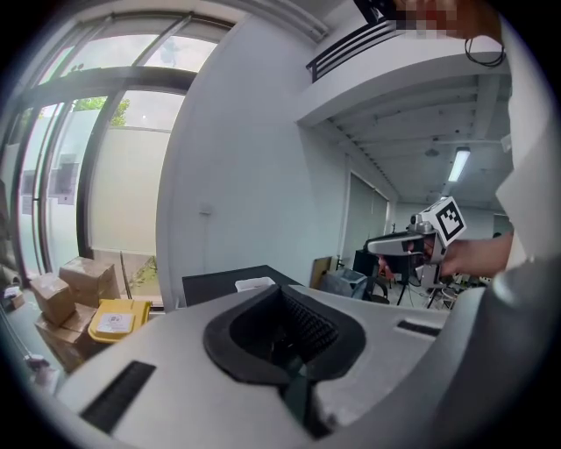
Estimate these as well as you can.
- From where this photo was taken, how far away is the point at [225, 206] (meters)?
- 1.067 meters.
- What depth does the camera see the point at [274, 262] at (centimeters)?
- 141.1 centimeters.
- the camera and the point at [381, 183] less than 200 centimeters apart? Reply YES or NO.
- NO.
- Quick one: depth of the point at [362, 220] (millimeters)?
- 2969 millimeters.
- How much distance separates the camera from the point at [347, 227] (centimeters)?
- 254.2 centimeters.
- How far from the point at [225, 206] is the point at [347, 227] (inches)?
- 93.9 inches.
